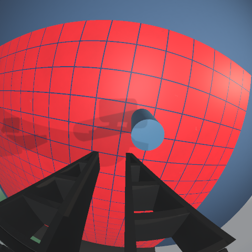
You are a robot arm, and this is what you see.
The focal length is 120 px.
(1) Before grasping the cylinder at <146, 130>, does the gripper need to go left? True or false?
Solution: False
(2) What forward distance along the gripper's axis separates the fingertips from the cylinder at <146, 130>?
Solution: In the pointing direction, the distance still to close between the jaws and the cylinder at <146, 130> is 4.9 centimeters.
